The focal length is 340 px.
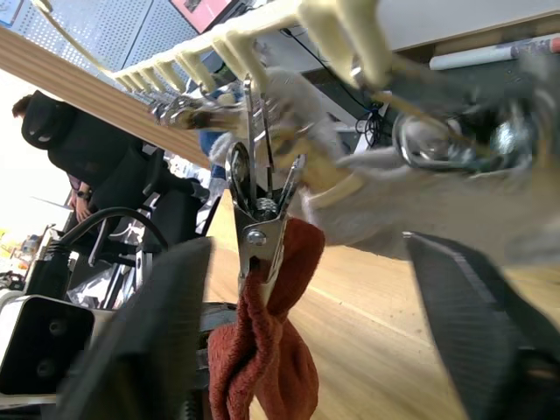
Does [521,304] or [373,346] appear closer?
[521,304]

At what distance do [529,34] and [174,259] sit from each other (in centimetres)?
125.2

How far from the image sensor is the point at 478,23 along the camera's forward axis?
3.307 feet

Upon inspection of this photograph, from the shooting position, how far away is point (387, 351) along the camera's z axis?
307 mm

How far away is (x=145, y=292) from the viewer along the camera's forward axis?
0.239 ft

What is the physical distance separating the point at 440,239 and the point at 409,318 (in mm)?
239

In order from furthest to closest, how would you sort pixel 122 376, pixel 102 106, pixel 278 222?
pixel 102 106 → pixel 278 222 → pixel 122 376

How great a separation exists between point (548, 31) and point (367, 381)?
1110 mm

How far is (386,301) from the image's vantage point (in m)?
0.324

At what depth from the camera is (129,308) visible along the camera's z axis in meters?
0.070

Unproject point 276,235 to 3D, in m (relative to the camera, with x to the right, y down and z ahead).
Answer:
(-0.001, 0.008, 0.103)

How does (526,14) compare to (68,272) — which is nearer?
(68,272)

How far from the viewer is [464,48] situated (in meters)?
1.116

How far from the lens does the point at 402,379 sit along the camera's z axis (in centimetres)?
28.8

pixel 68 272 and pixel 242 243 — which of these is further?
pixel 68 272

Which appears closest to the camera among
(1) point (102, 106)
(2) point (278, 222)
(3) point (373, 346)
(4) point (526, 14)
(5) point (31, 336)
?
(2) point (278, 222)

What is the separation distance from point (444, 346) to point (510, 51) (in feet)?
3.918

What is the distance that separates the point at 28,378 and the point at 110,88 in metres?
0.404

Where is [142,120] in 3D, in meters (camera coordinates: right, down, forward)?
(-0.195, -0.125, 0.483)

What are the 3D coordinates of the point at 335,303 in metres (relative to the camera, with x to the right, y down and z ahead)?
(0.060, 0.101, 0.364)

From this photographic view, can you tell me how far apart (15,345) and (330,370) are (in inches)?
10.84

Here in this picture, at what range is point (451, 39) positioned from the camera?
1106 mm

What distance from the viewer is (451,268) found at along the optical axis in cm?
7.9
